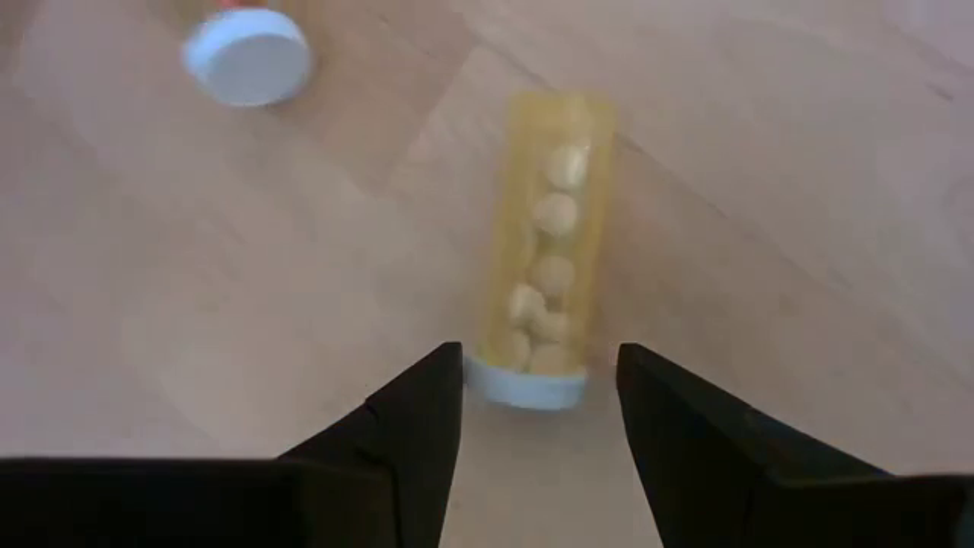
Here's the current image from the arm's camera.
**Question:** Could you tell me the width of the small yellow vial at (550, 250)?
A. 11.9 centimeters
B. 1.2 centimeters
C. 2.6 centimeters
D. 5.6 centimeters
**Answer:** C. 2.6 centimeters

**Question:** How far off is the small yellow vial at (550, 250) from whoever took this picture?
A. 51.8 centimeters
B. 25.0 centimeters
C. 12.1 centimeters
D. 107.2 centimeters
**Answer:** C. 12.1 centimeters

